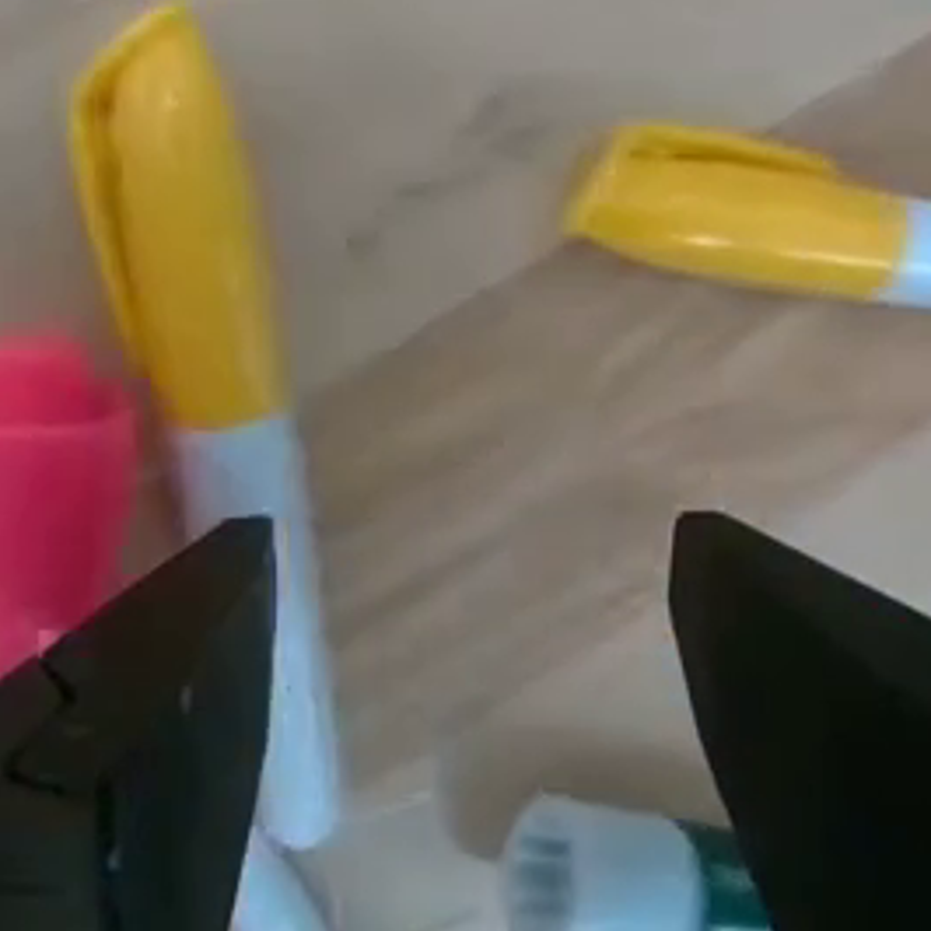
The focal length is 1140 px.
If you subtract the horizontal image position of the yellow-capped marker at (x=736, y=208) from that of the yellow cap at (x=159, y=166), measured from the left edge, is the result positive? No.
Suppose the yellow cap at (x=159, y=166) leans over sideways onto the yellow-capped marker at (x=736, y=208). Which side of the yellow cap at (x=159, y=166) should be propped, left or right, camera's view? Right.
